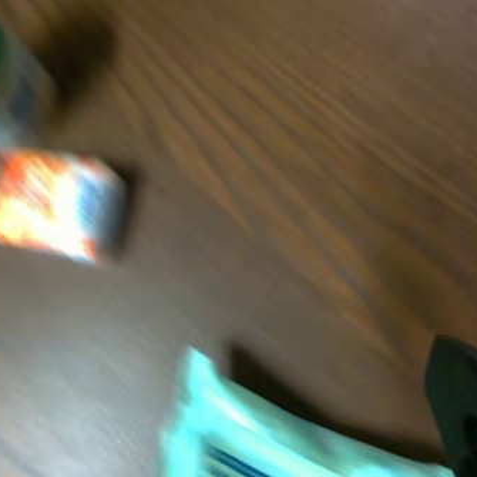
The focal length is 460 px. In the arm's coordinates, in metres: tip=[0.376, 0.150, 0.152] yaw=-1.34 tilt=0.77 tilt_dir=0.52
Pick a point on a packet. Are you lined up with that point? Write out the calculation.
Packet: at (51, 208)
Going straight down, the gripper lands at: (263, 372)
Offset right in the picture ~ -0.111 m
Offset up in the picture ~ 0.088 m
Picture right, in the arm's axes = (cos(yaw), sin(yaw)) = (cos(-1.34), sin(-1.34)) = (0.229, -0.973)
Picture up, in the arm's axes = (-sin(yaw), cos(yaw)) = (0.973, 0.229)
Move = offset right * picture right + offset up * picture up = -0.111 * (0.229, -0.973) + 0.088 * (0.973, 0.229) = (0.060, 0.128) m
Target = tip + move = (0.376, 0.150) + (0.060, 0.128) = (0.436, 0.278) m
Length of the move = sqrt(0.060**2 + 0.128**2) = 0.141 m
Lined up (within 0.02 m)? 0.141 >= 0.02, so no
